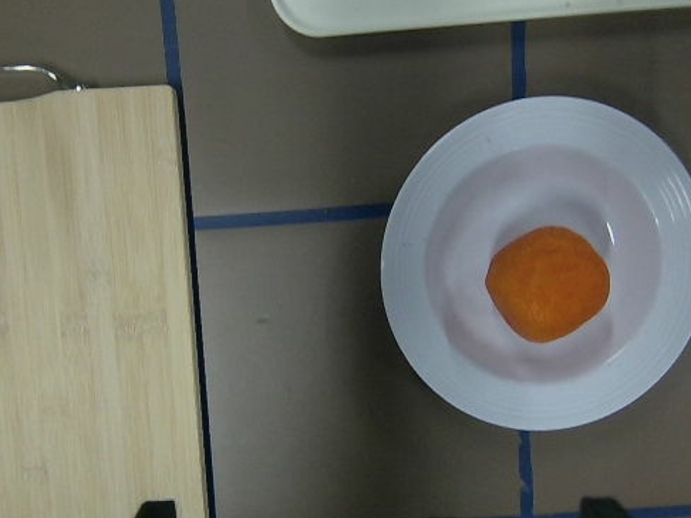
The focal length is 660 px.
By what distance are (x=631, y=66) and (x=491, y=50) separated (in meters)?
0.103

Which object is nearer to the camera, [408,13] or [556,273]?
[556,273]

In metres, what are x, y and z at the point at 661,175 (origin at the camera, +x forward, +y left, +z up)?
(0.457, -0.215, 0.057)

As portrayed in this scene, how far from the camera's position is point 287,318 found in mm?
481

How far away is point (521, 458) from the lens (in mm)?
488

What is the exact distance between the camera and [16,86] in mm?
470

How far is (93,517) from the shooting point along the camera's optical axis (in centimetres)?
47.5

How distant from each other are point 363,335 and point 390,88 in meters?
0.180

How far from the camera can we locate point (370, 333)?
0.483 m

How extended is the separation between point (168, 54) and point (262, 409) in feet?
0.873

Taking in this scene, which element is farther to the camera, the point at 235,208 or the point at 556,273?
the point at 235,208

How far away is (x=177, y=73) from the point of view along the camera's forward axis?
473 millimetres

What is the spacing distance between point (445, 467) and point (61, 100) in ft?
1.264

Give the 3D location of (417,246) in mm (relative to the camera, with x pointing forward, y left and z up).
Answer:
(455, -49, 8)

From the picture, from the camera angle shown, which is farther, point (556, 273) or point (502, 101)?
point (502, 101)

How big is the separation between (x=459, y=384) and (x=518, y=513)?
111 millimetres

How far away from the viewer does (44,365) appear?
47.0 cm

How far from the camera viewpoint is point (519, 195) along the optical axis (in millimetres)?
463

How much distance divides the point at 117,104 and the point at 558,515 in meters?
0.440

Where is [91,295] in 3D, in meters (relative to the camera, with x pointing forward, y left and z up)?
(0.470, 0.184, -0.026)

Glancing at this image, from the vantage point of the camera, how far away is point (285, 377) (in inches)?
18.98
